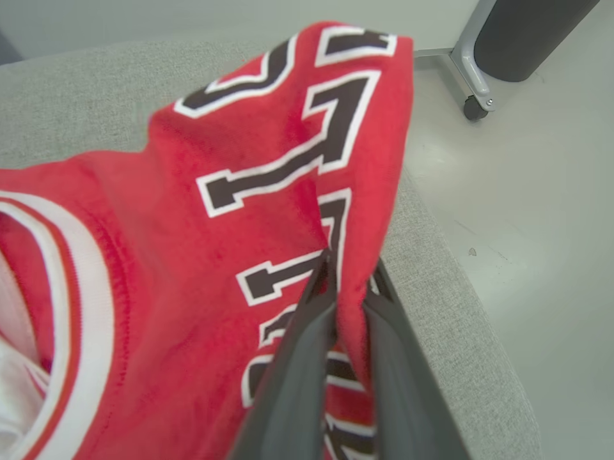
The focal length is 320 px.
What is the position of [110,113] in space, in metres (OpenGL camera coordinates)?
(-0.153, 0.091, -0.254)

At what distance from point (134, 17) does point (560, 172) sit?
86.7 cm

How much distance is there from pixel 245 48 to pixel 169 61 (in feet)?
0.243

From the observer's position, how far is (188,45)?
1.010ft

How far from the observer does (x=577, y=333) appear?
0.474 metres

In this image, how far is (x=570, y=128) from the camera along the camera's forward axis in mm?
660

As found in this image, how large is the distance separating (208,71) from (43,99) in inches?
5.12

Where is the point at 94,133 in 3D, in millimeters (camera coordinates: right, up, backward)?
(-158, 72, -244)

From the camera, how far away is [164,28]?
58.4 cm

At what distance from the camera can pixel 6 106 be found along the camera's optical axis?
9.83 inches

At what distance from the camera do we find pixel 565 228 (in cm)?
54.9

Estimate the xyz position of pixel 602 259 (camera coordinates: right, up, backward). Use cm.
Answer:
(55.8, -5.7, -53.2)

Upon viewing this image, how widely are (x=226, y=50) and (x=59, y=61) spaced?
141mm

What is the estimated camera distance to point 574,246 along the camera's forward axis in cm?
53.7

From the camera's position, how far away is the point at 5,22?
0.498 m

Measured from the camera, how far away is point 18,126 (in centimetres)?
24.1

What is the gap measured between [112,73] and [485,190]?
588 mm
